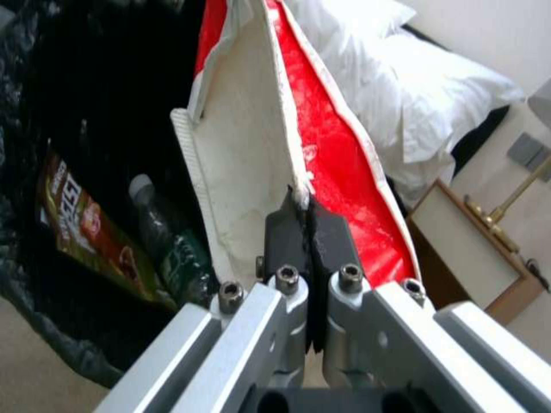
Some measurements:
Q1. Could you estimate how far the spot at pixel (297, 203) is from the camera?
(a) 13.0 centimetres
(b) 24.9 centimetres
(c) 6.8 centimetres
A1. a

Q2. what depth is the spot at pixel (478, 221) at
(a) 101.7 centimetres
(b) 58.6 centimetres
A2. a

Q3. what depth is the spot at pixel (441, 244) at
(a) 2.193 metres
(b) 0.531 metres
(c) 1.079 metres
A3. c

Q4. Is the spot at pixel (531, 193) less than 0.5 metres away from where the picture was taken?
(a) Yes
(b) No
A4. b

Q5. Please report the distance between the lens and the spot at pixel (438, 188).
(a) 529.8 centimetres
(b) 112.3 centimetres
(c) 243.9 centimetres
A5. b

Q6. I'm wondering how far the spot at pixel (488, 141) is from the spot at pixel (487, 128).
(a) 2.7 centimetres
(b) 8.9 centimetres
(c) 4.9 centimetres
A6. c

